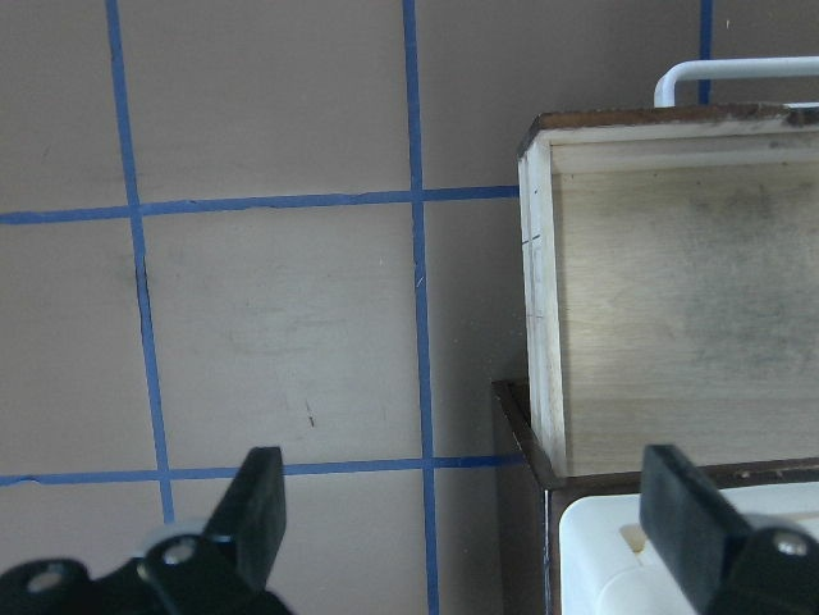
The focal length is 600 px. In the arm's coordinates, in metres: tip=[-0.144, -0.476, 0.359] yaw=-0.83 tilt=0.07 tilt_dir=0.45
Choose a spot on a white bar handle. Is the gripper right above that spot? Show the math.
White bar handle: pixel (755, 67)
Going straight down, the gripper lands at: (434, 292)
Gap right in the picture ≈ 0.192 m
Gap up in the picture ≈ 0.149 m
Picture right, in the arm's axes = (cos(yaw), sin(yaw)) = (cos(-0.83), sin(-0.83)) = (0.675, -0.738)
Picture up, in the arm's axes = (-sin(yaw), cos(yaw)) = (0.738, 0.675)
Move = gap right × picture right + gap up × picture up = 0.192 × (0.675, -0.738) + 0.149 × (0.738, 0.675) = (0.240, -0.041) m
Goal = tip + move = (-0.144, -0.476) + (0.240, -0.041) = (0.096, -0.517) m
Distance to move = √(0.240² + (-0.041)²) = 0.243 m
Lined up (within 0.02 m)? 0.243 ≥ 0.02, so no
